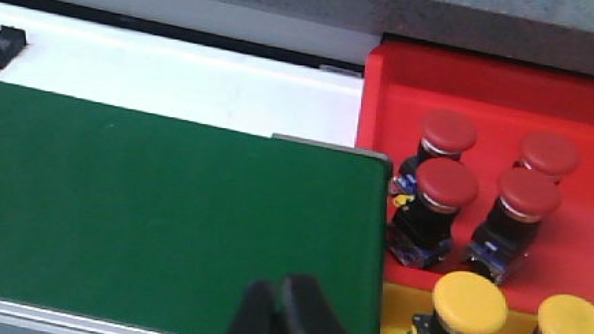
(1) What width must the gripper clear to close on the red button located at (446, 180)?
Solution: Maybe 3.6 centimetres.
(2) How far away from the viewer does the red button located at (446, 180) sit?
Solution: It's 40.3 centimetres away.
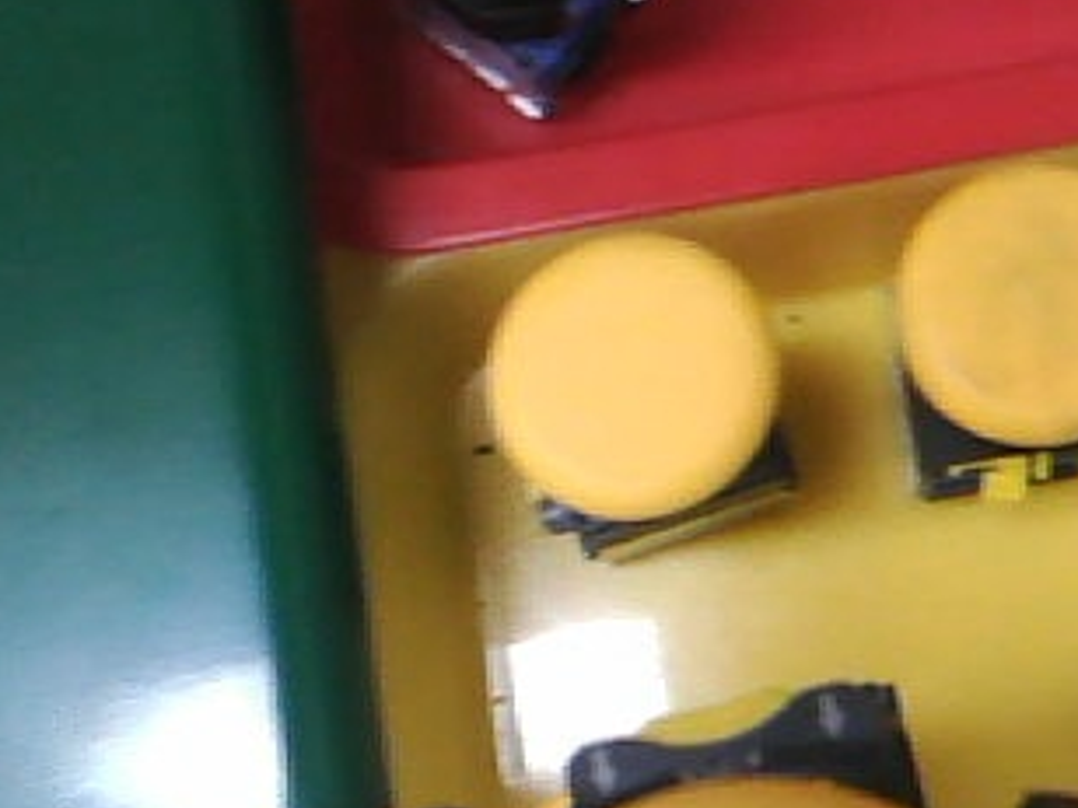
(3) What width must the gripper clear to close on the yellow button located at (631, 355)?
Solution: Maybe 3.8 centimetres.
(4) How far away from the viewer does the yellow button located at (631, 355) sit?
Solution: It's 22.5 centimetres away.
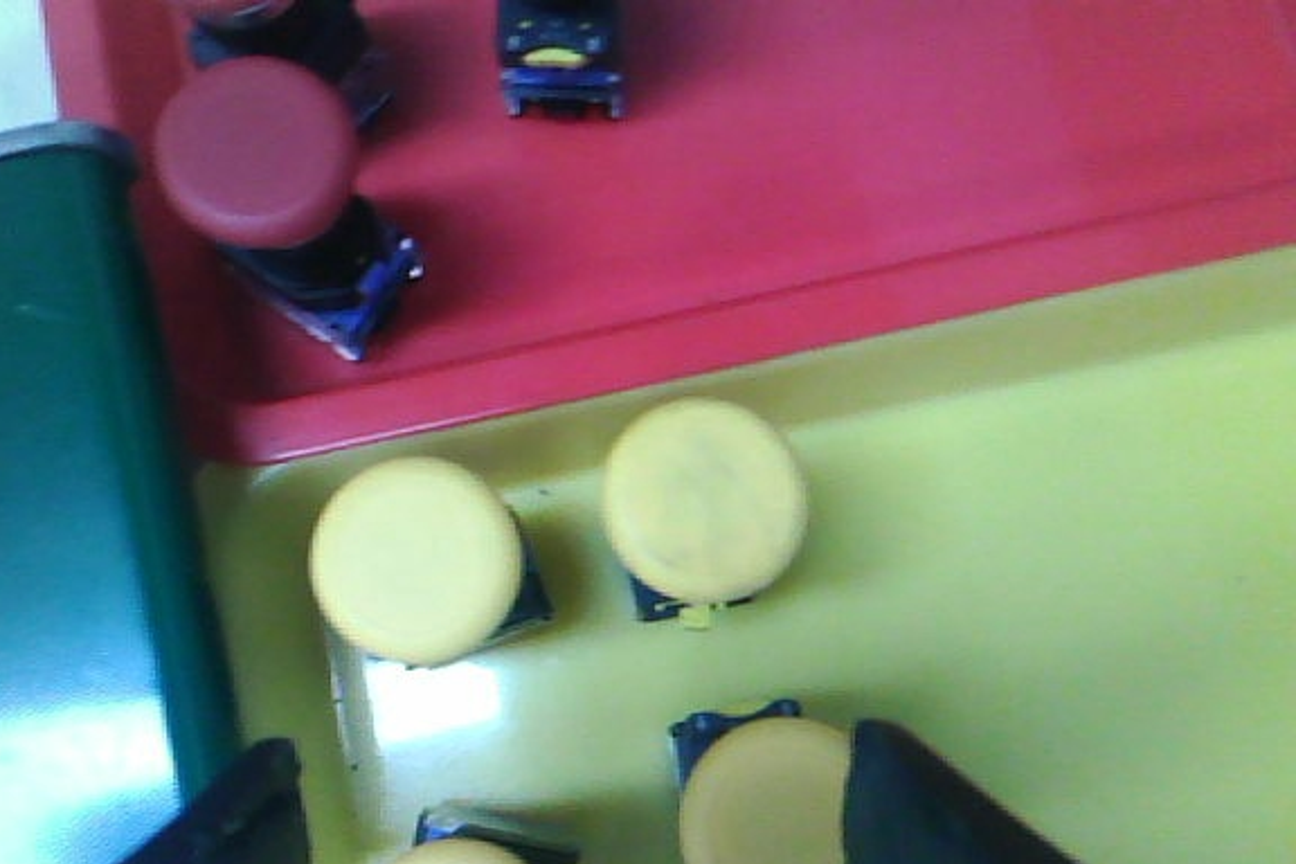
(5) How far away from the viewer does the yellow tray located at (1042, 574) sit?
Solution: It's 27.6 centimetres away.
